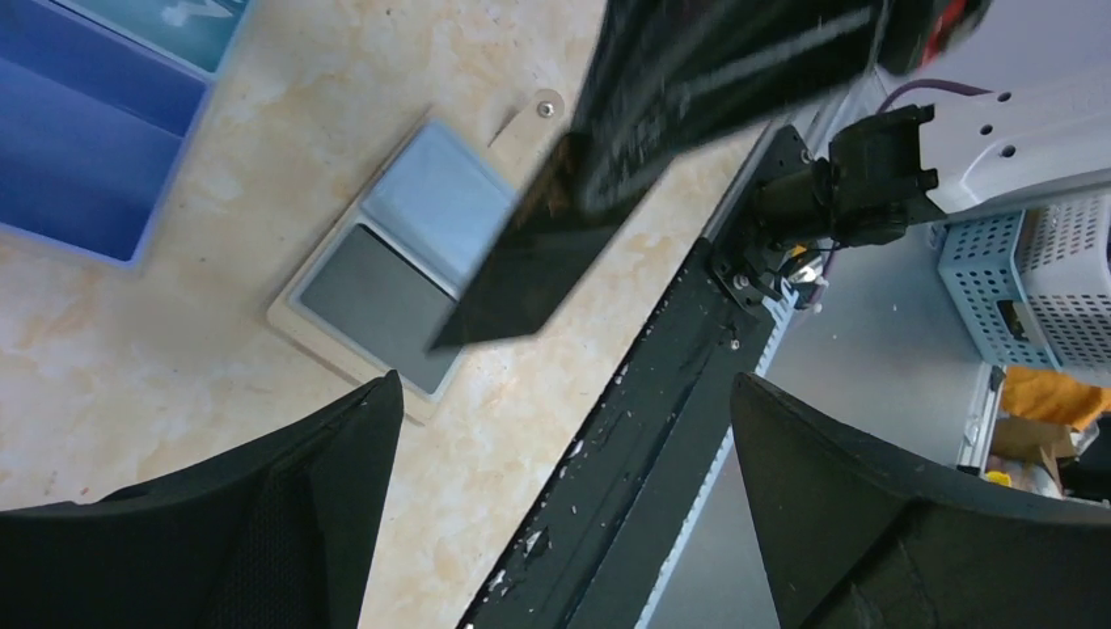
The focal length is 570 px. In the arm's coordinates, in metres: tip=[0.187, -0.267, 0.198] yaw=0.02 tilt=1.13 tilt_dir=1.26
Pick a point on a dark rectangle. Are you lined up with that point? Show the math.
Dark rectangle: at (368, 294)
Where the gripper would land if lowered vertically: (366, 395)
Gap right in the image ~ -0.005 m
Gap up in the image ~ 0.053 m
Image right, in the arm's axes = (cos(yaw), sin(yaw)) = (cos(0.02), sin(0.02)) = (1.000, 0.020)
Image up, in the arm's axes = (-sin(yaw), cos(yaw)) = (-0.020, 1.000)
Move = gap right * image right + gap up * image up = -0.005 * (1.000, 0.020) + 0.053 * (-0.020, 1.000) = (-0.006, 0.053) m
Target = tip + move = (0.187, -0.267) + (-0.006, 0.053) = (0.181, -0.214) m
Distance to move = sqrt((-0.006)**2 + 0.053**2) = 0.053 m
Lined up (within 0.02 m)? 0.053 >= 0.02, so no
